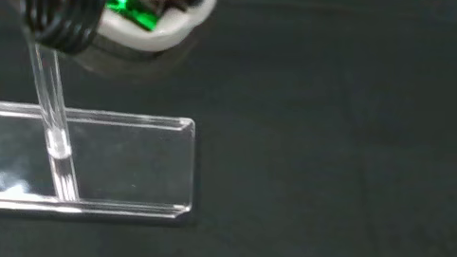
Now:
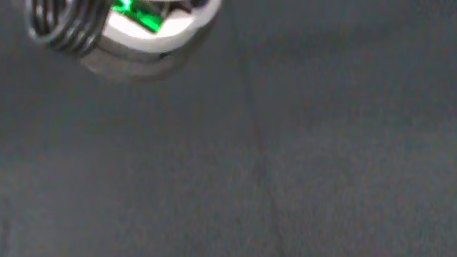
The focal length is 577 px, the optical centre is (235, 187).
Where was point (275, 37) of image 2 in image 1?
[367, 82]
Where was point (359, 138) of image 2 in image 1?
[413, 152]
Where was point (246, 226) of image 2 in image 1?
[346, 176]
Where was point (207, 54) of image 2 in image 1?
[324, 78]
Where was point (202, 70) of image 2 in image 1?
[321, 86]
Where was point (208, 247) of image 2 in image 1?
[324, 181]
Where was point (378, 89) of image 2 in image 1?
[425, 130]
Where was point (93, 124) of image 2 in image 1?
[251, 95]
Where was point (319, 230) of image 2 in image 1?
[387, 190]
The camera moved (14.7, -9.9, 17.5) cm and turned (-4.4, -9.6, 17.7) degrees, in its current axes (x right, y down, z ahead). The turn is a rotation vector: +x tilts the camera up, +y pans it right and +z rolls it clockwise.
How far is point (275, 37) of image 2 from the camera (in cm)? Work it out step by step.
In image 1: (367, 82)
Lens distortion: small
With the camera's turn undone = (367, 82) rotated by (4.4, 9.6, -17.7) degrees = (427, -24)
Disparity in x = 427 - 275 = 152 px
Pixels from centre = 427 - 235 = 192 px
Depth = (focal length * move right - pixels from centre * move ahead) / disparity = (577 * 14.7 - 192 * 17.5) / 152 = (8481.9 - 3360) / 152 = 5121.9 / 152 = 33.7 cm
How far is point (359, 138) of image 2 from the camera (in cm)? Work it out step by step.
In image 1: (413, 152)
Lens distortion: small
With the camera's turn undone = (413, 152) rotated by (4.4, 9.6, -17.7) degrees = (499, 31)
Disparity in x = 499 - 359 = 140 px
Pixels from centre = 499 - 235 = 264 px
Depth = (focal length * move right - pixels from centre * move ahead) / disparity = (577 * 14.7 - 264 * 17.5) / 140 = (8481.9 - 4620) / 140 = 3861.9 / 140 = 27.6 cm
